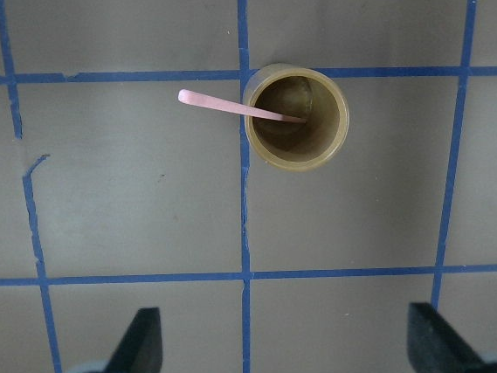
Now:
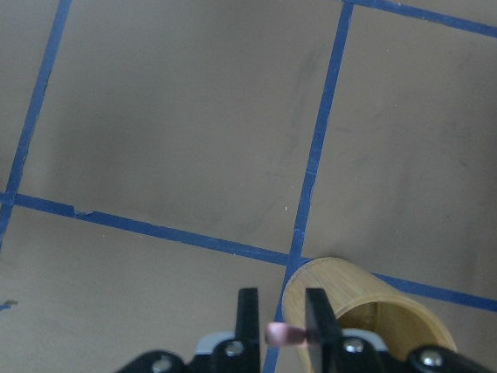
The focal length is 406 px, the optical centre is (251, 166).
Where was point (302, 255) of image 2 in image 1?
[250, 68]
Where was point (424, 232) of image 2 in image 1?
[345, 25]
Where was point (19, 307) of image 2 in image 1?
[52, 157]
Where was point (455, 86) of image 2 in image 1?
out of view
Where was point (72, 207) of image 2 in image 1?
[61, 74]
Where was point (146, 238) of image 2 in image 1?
[125, 84]
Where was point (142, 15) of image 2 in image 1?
out of view
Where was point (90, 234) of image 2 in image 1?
[82, 91]
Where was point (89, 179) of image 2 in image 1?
[65, 48]
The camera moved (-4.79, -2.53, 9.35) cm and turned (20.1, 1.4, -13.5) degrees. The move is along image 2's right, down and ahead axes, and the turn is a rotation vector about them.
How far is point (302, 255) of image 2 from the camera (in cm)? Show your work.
Same point in image 1: (250, 68)
Lens distortion: small
Corrected for the turn = (250, 68) rotated by (-20.1, -1.4, 13.5) degrees = (246, 212)
Parallax in x = 246 - 302 = -56 px
Pixels from centre = 246 - 251 = -5 px
Depth = (focal length × move right - pixels from centre × move ahead) / parallax = (406 × (-4.79) - (-5) × 9.35) / (-56) = (-1944.74 - (-46.75)) / (-56) = -1897.99 / (-56) = 33.9 cm
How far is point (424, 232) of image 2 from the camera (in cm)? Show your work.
Same point in image 1: (345, 25)
Lens distortion: small
Corrected for the turn = (345, 25) rotated by (-20.1, -1.4, 13.5) degrees = (343, 195)
Parallax in x = 343 - 424 = -81 px
Pixels from centre = 343 - 251 = 92 px
Depth = (focal length × move right - pixels from centre × move ahead) / parallax = (406 × (-4.79) - 92 × 9.35) / (-81) = (-1944.74 - 860.2) / (-81) = -2804.94 / (-81) = 34.6 cm
